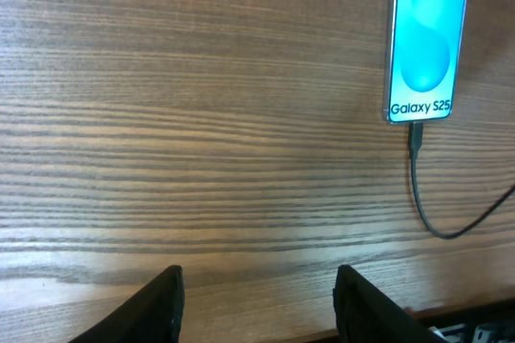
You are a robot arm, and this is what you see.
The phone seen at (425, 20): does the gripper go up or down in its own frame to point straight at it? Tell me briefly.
Shift up.
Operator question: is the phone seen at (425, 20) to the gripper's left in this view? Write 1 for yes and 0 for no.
0
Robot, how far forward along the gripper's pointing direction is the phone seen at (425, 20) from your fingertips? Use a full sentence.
Ignoring sideways offset, the phone seen at (425, 20) is ahead of the fingertips along the gripper's axis by 211mm.
